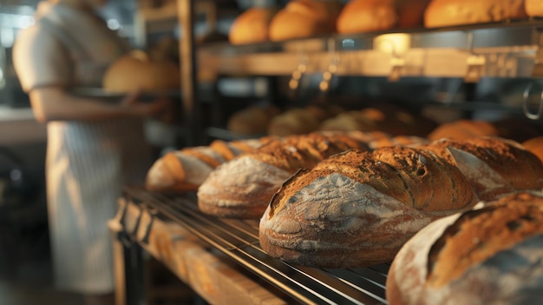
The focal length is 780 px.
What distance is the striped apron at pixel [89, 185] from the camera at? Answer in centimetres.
272 centimetres
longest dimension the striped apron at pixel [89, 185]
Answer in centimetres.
85 centimetres
